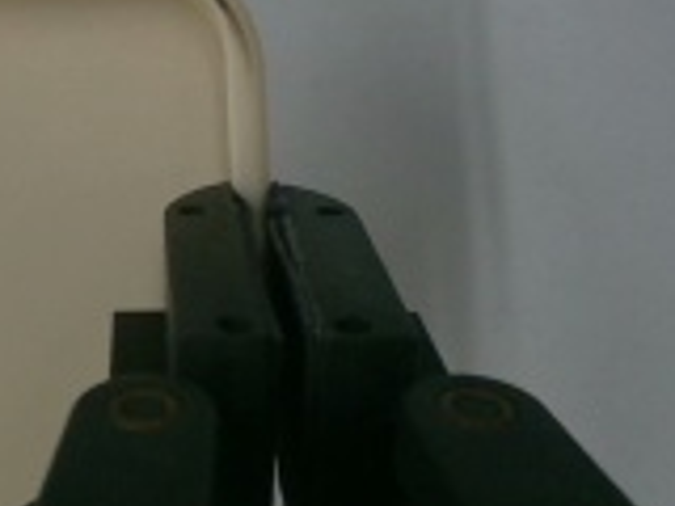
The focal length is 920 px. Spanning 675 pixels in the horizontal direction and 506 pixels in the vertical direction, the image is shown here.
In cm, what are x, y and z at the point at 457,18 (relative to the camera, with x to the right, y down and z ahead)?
(1.9, -3.9, 15.5)

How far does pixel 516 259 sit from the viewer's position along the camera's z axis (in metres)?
0.152

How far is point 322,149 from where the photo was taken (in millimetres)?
161

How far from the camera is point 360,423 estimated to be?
0.251 ft

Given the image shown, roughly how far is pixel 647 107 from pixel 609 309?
3.1cm

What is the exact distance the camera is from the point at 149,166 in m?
0.109

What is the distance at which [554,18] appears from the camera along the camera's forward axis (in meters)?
0.151

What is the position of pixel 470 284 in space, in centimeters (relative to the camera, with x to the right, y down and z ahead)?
(2.0, 0.5, 15.4)

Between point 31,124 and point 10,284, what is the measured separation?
0.068 feet

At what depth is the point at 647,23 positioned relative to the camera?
0.147 meters

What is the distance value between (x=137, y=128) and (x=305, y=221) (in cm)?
2.5

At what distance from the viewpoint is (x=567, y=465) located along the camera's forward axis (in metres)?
0.066

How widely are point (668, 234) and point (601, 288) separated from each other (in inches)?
0.49

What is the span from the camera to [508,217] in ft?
0.501

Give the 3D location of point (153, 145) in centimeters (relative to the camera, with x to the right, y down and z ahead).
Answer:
(-2.2, -1.3, 10.8)

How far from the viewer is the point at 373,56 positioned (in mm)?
158

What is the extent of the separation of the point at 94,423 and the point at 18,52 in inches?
2.24

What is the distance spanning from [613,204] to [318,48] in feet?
0.178
